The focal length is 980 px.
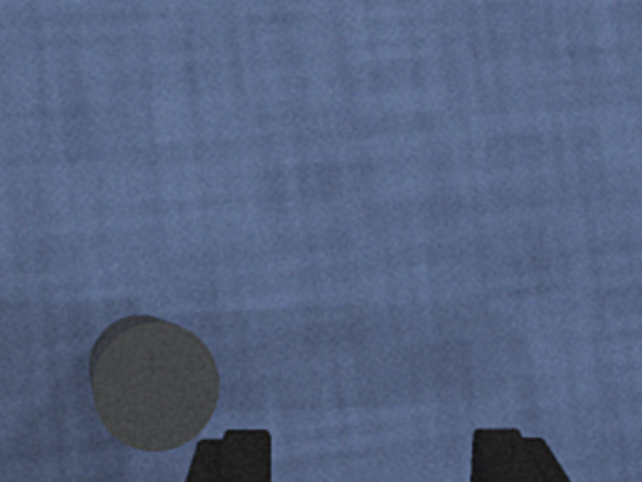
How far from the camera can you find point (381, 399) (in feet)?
0.69

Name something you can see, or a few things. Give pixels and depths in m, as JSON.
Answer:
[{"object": "cylinder", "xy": [152, 383], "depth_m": 0.157}]

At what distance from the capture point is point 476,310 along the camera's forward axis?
21.6 cm

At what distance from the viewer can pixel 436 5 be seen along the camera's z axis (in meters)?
0.22

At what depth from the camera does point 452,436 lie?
21.3 centimetres

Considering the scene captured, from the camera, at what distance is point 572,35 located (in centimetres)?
22.4

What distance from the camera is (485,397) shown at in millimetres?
215

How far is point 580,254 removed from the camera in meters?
0.22
